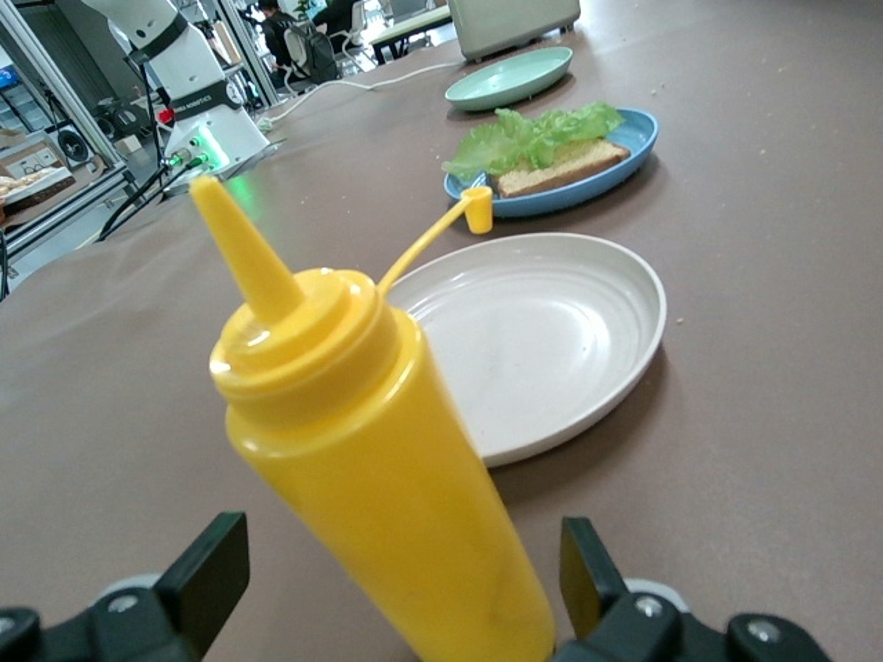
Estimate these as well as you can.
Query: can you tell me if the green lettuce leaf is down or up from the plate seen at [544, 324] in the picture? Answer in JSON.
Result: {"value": "up"}
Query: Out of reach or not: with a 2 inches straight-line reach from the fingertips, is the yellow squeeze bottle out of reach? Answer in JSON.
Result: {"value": true}
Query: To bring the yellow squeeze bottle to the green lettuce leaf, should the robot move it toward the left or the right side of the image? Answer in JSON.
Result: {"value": "right"}
